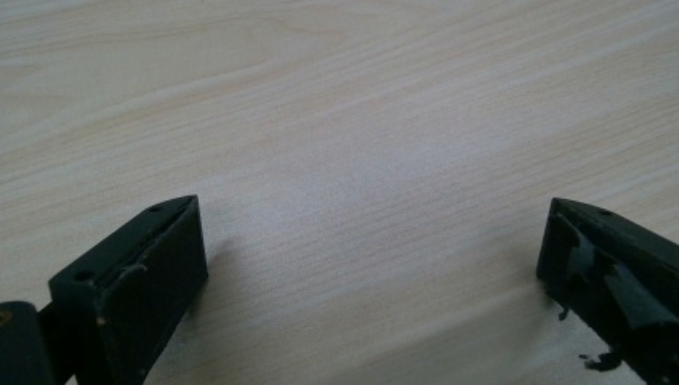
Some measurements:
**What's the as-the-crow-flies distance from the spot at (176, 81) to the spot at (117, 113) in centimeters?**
2.3 cm

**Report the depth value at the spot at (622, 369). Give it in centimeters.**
7.9 cm

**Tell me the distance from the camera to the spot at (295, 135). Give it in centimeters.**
11.7 cm

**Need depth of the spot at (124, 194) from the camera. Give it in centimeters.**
10.9 cm

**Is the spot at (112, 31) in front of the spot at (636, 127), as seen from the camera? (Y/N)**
N

